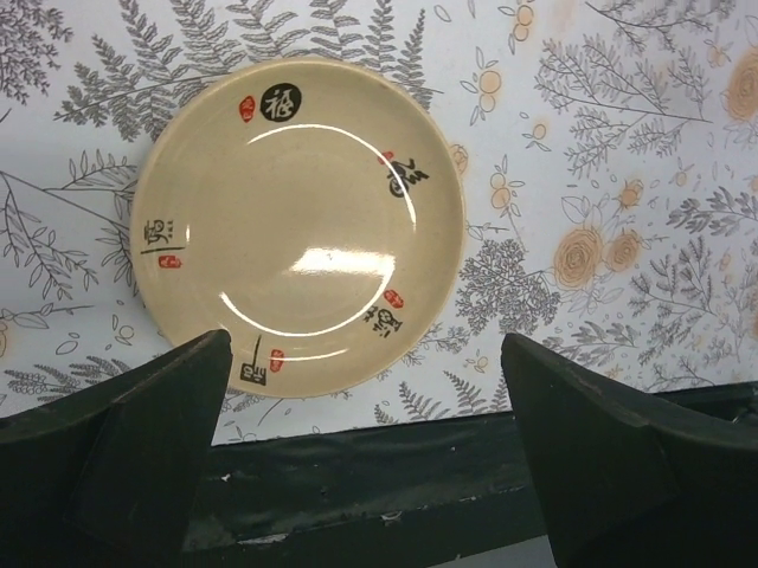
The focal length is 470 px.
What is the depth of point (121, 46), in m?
0.171
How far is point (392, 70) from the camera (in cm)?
21.3
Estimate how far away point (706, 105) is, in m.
0.302
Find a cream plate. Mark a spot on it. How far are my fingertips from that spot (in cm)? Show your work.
Where the fingertips would meet: at (365, 344), depth ≈ 14.9 cm
Cream plate: at (299, 215), depth ≈ 21.5 cm
Forward = object depth - fingertip depth = 21.5 - 14.9 = 6.6 cm
Right of the fingertips ≈ -3.1 cm
Down from the fingertips ≈ -5.1 cm
Straight-line distance = sqrt(forward^2 + right^2 + down^2) = sqrt(6.6^2 + (-3.1)^2 + (-5.1)^2) = 8.9 cm
